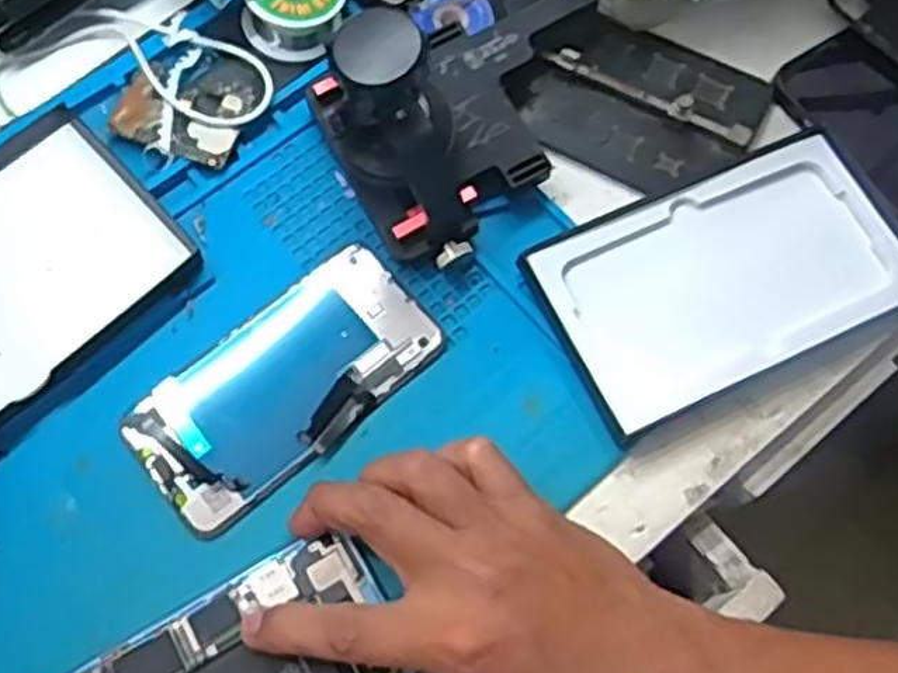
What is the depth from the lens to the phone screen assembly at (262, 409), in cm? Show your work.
Edges: (155, 485), (412, 297)
Actual size across the line of sight: about 14.6 cm
Size in pixels = sqrt((412 - 155)^2 + (485 - 297)^2) = 318 px
Focal length: about 920 px
Distance = focal length * actual size / size in pixels = 920 * 14.6 / 318 = 42.2 cm
